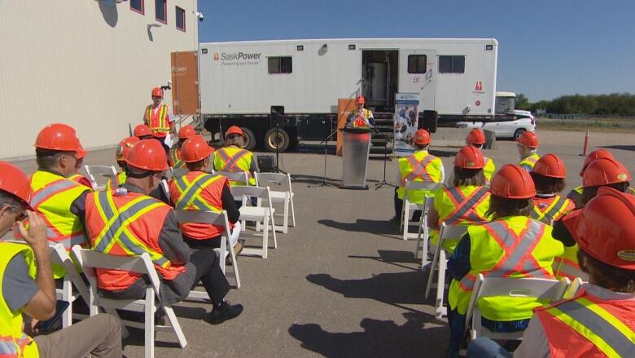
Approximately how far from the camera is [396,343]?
3.32m

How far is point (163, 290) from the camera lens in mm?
2980

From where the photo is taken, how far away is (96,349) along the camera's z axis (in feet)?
7.80

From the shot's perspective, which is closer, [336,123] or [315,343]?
[315,343]

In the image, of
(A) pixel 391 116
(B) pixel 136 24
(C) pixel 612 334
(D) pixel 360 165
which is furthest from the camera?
(B) pixel 136 24

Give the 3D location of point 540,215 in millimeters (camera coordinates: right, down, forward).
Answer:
(1737, 286, 3436)

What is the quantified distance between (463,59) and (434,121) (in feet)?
7.32

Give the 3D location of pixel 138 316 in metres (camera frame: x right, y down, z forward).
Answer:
(-1.39, 1.06, 3.42)

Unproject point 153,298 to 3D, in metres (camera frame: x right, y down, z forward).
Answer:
(-1.06, 0.78, 2.86)

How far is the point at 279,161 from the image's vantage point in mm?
13719

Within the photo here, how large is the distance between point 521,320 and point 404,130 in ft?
40.0

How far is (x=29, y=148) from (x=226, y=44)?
6.98 metres

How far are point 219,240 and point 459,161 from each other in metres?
2.27

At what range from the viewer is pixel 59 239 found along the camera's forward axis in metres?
3.08

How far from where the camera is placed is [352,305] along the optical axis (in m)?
3.95

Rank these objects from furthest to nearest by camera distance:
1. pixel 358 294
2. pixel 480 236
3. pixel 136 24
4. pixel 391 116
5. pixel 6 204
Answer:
pixel 136 24 > pixel 391 116 > pixel 358 294 > pixel 480 236 > pixel 6 204

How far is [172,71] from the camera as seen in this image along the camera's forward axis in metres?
16.2

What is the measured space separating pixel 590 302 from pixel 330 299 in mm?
2745

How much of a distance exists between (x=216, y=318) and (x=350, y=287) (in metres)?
1.40

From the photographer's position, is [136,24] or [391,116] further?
[136,24]

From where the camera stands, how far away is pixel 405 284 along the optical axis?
14.7 ft

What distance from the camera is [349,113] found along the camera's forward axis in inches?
575

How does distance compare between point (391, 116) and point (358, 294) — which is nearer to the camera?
point (358, 294)
